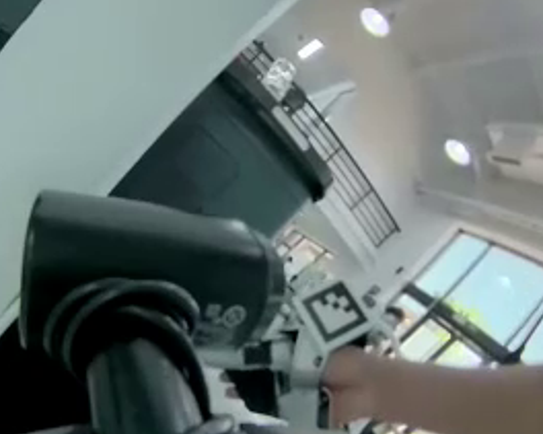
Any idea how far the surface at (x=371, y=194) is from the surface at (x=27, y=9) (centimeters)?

About 718.0 cm.

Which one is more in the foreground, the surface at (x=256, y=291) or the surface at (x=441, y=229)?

The surface at (x=256, y=291).

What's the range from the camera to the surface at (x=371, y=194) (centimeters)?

About 718.6 cm.

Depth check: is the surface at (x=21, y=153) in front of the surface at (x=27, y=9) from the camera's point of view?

Yes.

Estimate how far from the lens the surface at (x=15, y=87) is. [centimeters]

About 28.9 cm.

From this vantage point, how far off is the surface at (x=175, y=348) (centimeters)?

About 10.4 cm.

